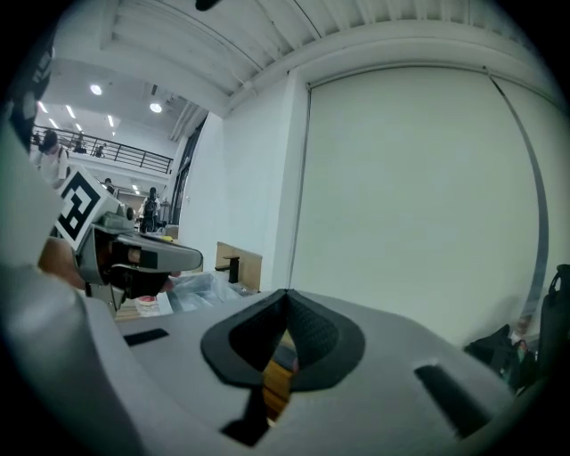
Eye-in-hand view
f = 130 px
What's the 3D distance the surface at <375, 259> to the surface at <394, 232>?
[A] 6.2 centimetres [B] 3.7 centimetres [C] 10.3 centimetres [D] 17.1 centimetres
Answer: [D]
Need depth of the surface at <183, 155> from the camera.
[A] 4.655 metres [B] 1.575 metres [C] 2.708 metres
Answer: [A]
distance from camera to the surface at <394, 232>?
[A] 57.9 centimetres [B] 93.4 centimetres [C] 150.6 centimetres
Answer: [A]
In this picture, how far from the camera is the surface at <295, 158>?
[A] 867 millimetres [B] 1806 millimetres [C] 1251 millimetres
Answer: [A]
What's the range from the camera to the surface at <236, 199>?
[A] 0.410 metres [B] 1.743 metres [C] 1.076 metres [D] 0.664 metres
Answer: [C]
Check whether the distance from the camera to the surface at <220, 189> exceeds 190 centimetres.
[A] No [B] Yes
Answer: [A]
